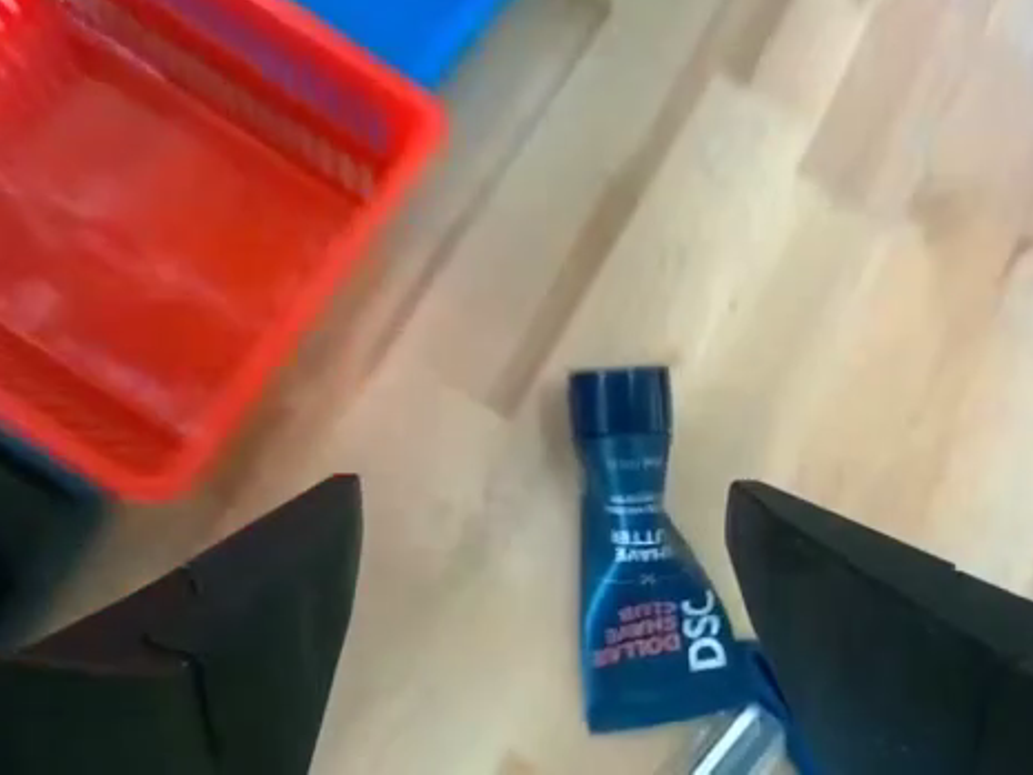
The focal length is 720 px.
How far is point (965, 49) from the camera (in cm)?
33.3
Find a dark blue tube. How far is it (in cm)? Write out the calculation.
Location: (636, 540)
Edge pixels: (644, 367), (676, 723)
Apparent size = √((676 - 644)² + (723 - 367)²) = 357 px
Real size ≈ 10.6 cm
Distance from the camera = focal length × real size / apparent size = 720 × 10.6 / 357 = 21.4 cm
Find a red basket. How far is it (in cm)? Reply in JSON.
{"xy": [101, 223], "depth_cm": 23.0}
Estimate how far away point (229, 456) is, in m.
0.223
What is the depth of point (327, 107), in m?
0.207
